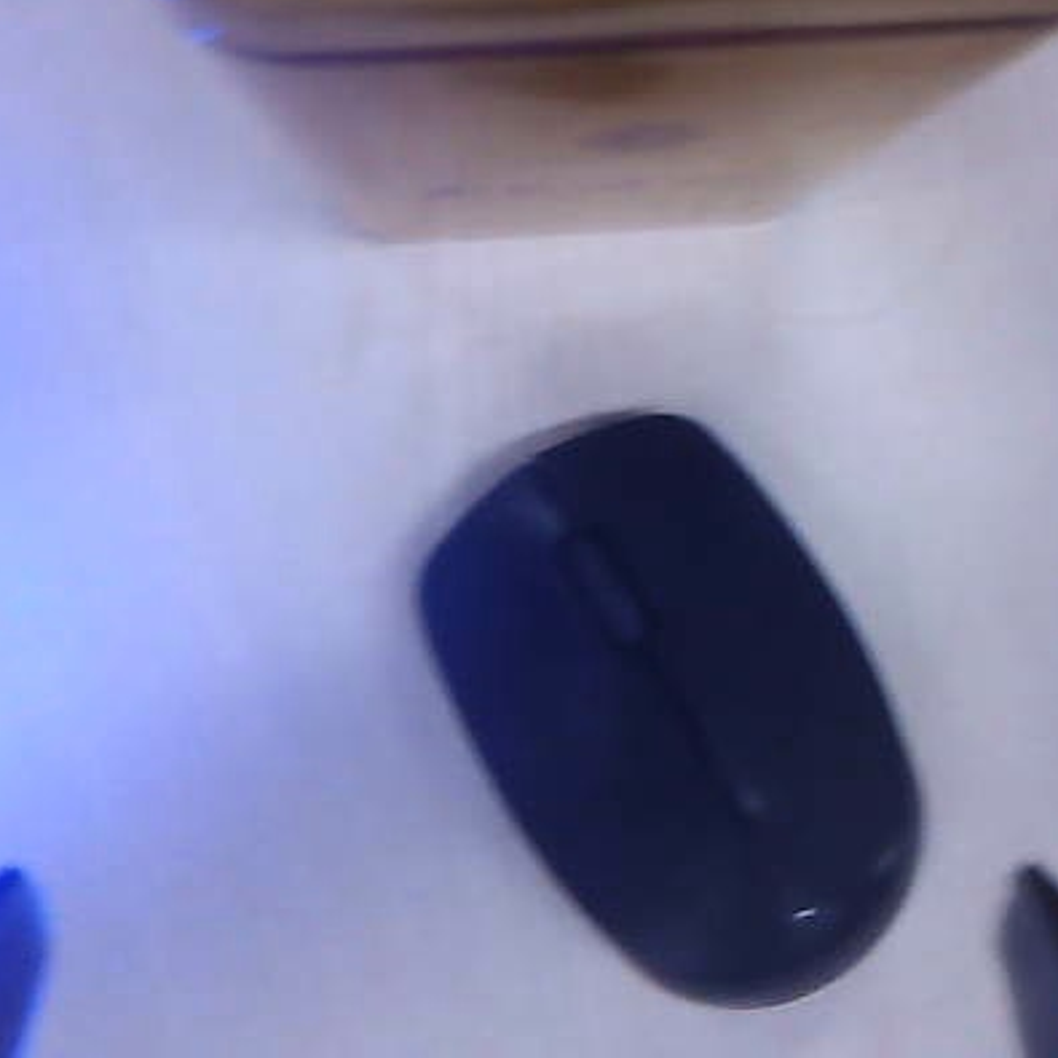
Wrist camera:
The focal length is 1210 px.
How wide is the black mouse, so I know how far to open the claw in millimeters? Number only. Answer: 61
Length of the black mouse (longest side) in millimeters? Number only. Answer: 94
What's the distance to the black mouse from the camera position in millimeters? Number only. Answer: 187
